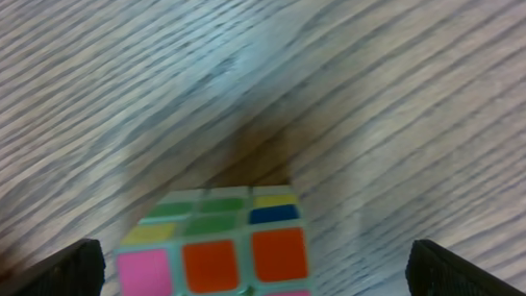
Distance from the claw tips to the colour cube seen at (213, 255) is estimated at 0.4 inches.
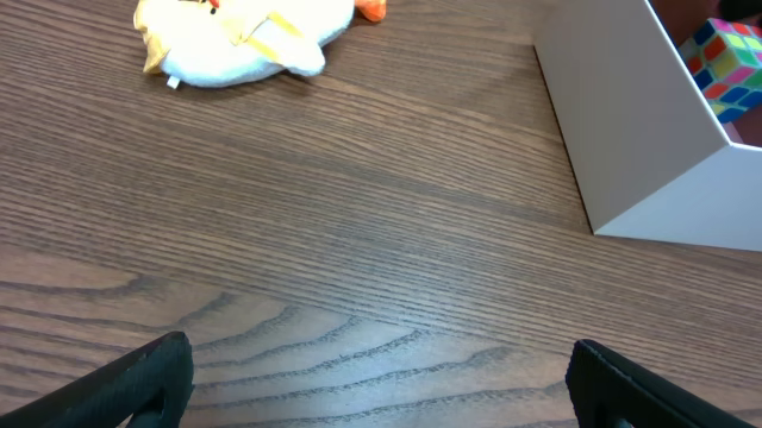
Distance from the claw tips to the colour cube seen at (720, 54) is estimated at 14.7 inches.
